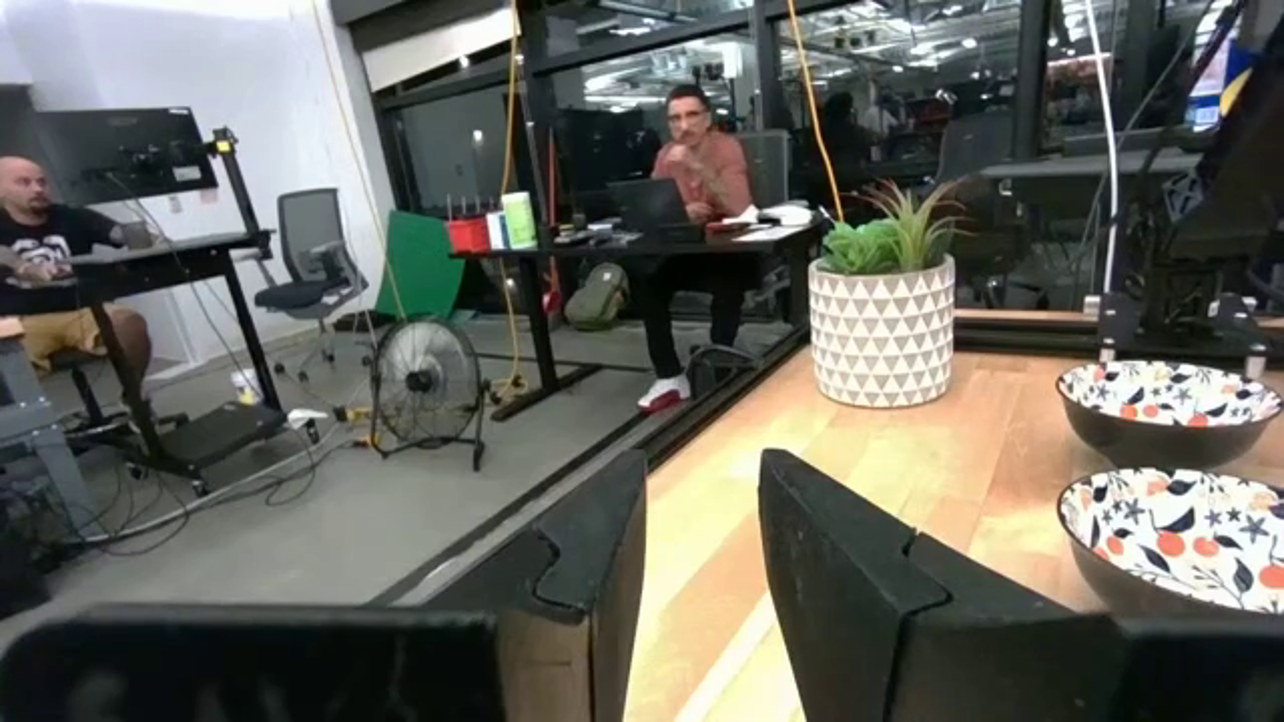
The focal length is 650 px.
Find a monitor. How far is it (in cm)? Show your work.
Pixel: (127, 153)
Edge pixels: (123, 112), (129, 198)
Apparent span = √((129 − 123)² + (198 − 112)²) = 86 px
Real span ≈ 33.9 cm
Distance = focal length × real span / apparent span = 650 × 33.9 / 86 = 256.2 cm
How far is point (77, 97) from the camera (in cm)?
334.1
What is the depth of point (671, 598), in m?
0.393
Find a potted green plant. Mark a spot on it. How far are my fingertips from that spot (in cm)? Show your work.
Where the fingertips would meet: at (707, 482), depth ≈ 11.0 cm
Potted green plant: at (879, 277), depth ≈ 56.4 cm
Ahead = object depth − fingertip depth = 56.4 − 11.0 = 45.4 cm
Right of the fingertips ≈ 19.2 cm
Down from the fingertips ≈ -9.8 cm
Distance = √(ahead² + right² + down²) = √(45.4² + 19.2² + (-9.8)²) = 50.3 cm
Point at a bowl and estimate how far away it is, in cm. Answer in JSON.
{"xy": [1156, 400], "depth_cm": 47.7}
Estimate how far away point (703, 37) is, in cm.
333.1
